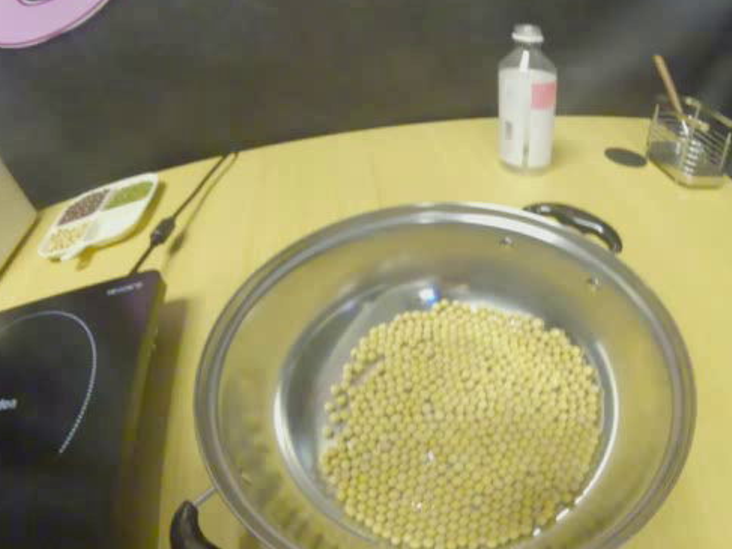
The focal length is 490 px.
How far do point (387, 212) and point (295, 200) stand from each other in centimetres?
21.6

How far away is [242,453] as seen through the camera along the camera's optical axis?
0.780ft

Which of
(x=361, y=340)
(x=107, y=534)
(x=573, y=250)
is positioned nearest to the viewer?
(x=107, y=534)

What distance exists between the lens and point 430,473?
0.262 metres

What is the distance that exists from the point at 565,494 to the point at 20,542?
1.108ft

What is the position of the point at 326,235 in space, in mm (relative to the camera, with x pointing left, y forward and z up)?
(26, 326, 31)

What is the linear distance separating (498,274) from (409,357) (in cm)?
9.5

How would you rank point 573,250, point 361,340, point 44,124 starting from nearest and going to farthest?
point 573,250, point 361,340, point 44,124

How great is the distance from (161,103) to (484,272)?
19.74 inches

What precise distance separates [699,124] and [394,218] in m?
0.388

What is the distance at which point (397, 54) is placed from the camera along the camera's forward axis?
568 millimetres

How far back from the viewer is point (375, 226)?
0.335 m

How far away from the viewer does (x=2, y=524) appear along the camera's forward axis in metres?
0.202

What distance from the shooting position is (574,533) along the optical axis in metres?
0.191

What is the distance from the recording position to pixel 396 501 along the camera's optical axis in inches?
9.80

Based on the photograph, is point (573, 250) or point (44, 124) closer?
point (573, 250)

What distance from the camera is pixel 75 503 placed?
218 mm

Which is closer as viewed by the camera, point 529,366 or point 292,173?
point 529,366

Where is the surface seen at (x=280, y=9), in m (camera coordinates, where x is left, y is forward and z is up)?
(0.103, 0.503, 0.377)

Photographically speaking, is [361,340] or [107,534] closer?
[107,534]

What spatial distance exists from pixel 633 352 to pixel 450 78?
49.1 centimetres

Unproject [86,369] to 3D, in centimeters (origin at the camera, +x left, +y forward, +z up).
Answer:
(20.4, 30.2, -6.8)

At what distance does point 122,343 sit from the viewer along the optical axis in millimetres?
318
